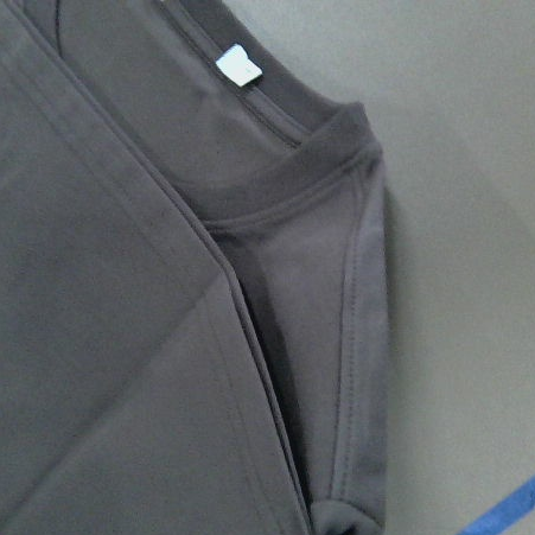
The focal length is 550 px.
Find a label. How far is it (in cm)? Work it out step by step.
Location: (236, 64)
Opposite edges: (226, 78), (249, 59)
Apparent size = sqrt((249 - 226)^2 + (78 - 59)^2) = 30 px
Real size: about 1.3 cm
Distance = focal length * real size / apparent size = 550 * 1.3 / 30 = 23.8 cm
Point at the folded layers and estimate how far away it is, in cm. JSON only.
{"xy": [63, 298], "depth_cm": 27.0}
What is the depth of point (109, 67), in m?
0.27
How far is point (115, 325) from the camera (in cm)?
25.7
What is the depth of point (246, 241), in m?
0.24
